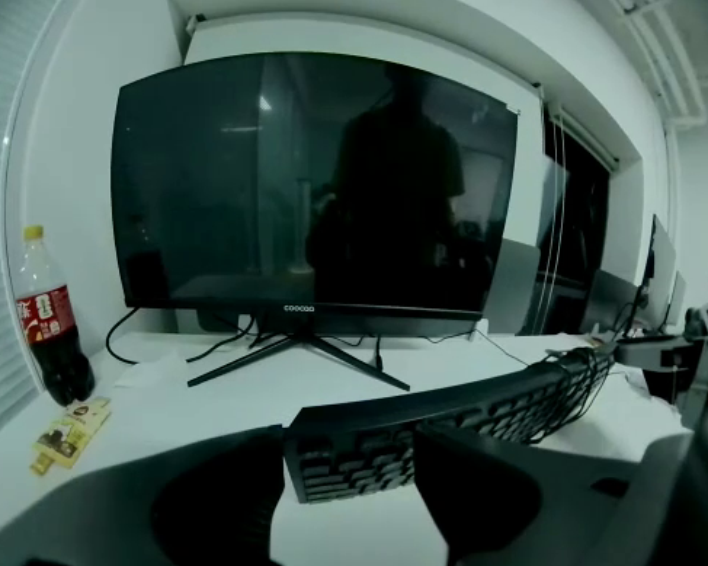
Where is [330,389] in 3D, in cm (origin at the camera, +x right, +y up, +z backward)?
(-3.4, -15.3, -29.2)

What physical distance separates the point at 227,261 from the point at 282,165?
0.148m

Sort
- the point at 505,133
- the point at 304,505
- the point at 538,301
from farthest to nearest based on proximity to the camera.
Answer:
the point at 538,301 > the point at 505,133 > the point at 304,505

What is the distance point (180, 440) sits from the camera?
0.165m

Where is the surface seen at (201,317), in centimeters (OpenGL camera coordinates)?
(-31.7, -6.4, -39.7)

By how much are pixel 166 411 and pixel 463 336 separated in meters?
0.600

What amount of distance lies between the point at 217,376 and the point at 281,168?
31.3 centimetres

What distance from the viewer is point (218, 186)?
10.10 inches

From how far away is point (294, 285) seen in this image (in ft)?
1.000

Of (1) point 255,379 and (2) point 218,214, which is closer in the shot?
(2) point 218,214

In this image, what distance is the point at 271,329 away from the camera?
41.5cm

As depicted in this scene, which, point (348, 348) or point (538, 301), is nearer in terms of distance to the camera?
point (348, 348)

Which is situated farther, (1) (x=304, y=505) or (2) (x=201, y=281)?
(2) (x=201, y=281)

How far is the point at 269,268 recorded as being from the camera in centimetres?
29.4

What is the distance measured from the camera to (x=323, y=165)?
0.874 feet

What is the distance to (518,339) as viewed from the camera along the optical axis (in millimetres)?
524

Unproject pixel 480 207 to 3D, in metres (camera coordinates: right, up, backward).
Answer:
(0.187, 0.117, -0.301)

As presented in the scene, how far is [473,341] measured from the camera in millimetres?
489

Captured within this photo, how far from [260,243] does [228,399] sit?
0.216m

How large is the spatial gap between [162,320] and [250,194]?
0.541 m

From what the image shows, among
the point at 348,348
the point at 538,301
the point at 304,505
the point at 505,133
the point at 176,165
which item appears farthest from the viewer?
the point at 538,301

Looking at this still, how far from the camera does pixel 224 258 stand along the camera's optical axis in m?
0.282

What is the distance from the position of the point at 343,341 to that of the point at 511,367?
0.357 metres
